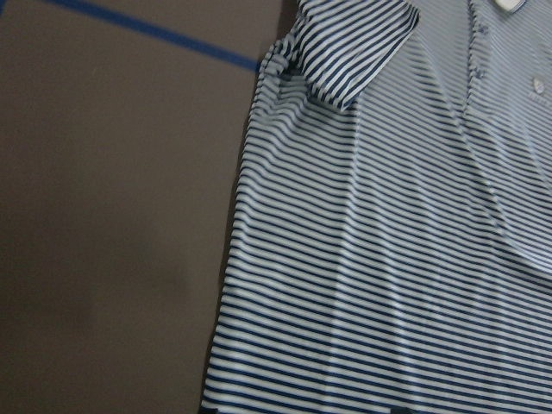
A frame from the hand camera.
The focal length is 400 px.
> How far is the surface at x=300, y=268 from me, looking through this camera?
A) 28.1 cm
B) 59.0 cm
A
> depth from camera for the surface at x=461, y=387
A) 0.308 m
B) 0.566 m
A
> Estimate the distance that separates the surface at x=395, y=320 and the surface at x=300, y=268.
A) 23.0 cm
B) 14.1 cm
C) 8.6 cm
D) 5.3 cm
C
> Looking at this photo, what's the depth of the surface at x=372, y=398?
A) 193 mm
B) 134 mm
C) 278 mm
C
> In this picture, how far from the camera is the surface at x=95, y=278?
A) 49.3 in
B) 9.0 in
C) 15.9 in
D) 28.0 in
B
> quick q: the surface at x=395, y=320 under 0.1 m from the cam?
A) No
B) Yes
A
